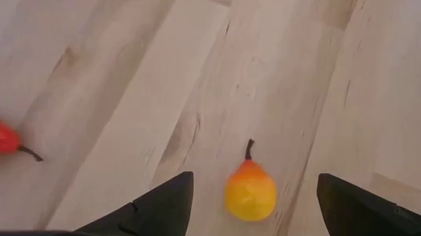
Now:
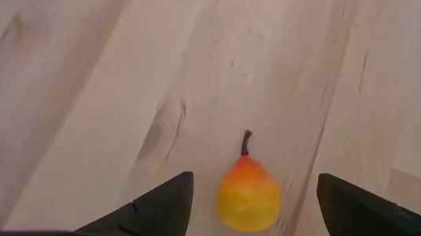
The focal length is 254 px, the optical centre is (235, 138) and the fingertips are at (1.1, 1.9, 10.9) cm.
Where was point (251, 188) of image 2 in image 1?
[253, 185]
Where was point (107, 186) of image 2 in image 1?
[135, 184]
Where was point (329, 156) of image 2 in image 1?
[319, 161]
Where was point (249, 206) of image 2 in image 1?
[251, 199]
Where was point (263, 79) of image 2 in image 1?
[263, 97]
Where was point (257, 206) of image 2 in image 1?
[258, 199]
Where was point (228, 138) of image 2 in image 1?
[234, 145]
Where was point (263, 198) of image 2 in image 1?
[263, 193]
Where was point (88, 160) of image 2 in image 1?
[120, 163]
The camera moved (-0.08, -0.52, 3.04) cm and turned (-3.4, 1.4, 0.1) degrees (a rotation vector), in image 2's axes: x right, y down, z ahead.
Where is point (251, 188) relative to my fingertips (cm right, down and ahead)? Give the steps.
In image 1: (253, 185)
Lens distortion: small
Corrected for the turn = (253, 185) rotated by (3.4, -1.4, -0.1) degrees = (247, 169)
Parallax in y = 169 − 188 = -19 px
Pixels from centre = 169 − 138 = 31 px
Depth = (focal length × move down − pixels from centre × move ahead) ÷ parallax = (254 × (-0.52) − 31 × 3.04) ÷ (-19) = (-132.08 − 94.24) ÷ (-19) = -226.32 ÷ (-19) = 11.9 cm
Right of the camera = (x − centre x) × depth ÷ focal length = (251 − 235) × 11.9 ÷ 254 = 0.7 cm
Down from the camera = (y − centre y) × depth ÷ focal length = (188 − 138) × 11.9 ÷ 254 = 2.3 cm
Offset = (right, down, depth) − fingertips = (0.7, 2.3, 11.9) − (1.1, 1.9, 10.9) = (-0.4, 0.4, 1.0) cm
Would the fingertips close on that exact spot? maybe
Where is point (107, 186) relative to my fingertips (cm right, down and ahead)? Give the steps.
In image 1: (135, 184)
Lens distortion: small
Corrected for the turn = (135, 184) rotated by (3.4, -1.4, -0.1) degrees = (129, 169)
Parallax in x = 129 − 107 = 22 px
Pixels from centre = 129 − 235 = -106 px
Depth = (focal length × move right − pixels from centre × move ahead) ÷ parallax = (254 × (-0.08) − (-106) × 3.04) ÷ 22 = (-20.32 − (-322.24)) ÷ 22 = 301.92 ÷ 22 = 13.7 cm
Right of the camera = (x − centre x) × depth ÷ focal length = (107 − 235) × 13.7 ÷ 254 = -6.9 cm
Down from the camera = (y − centre y) × depth ÷ focal length = (186 − 138) × 13.7 ÷ 254 = 2.6 cm
Offset = (right, down, depth) − fingertips = (-6.9, 2.6, 13.7) − (1.1, 1.9, 10.9) = (-8.0, 0.7, 2.8) cm
Would the fingertips close on that exact spot? no
